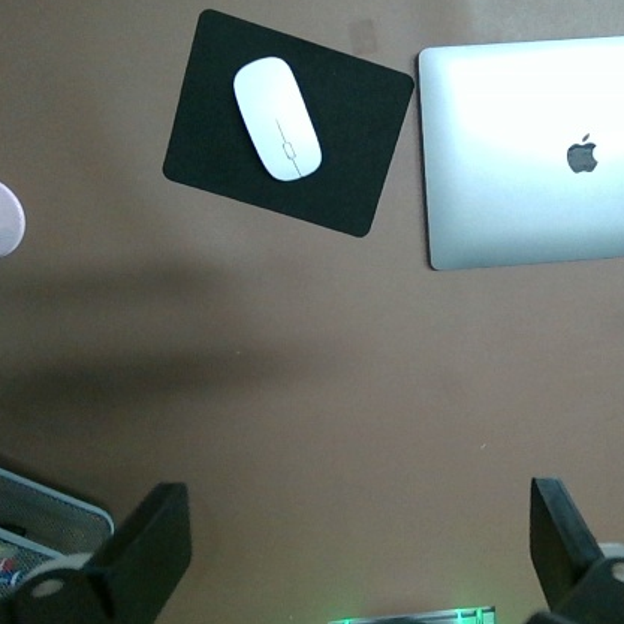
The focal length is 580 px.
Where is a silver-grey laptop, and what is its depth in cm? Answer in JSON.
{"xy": [576, 148], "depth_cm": 56.0}
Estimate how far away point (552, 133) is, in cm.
55.6
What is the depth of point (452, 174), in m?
0.561
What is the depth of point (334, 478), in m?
0.630
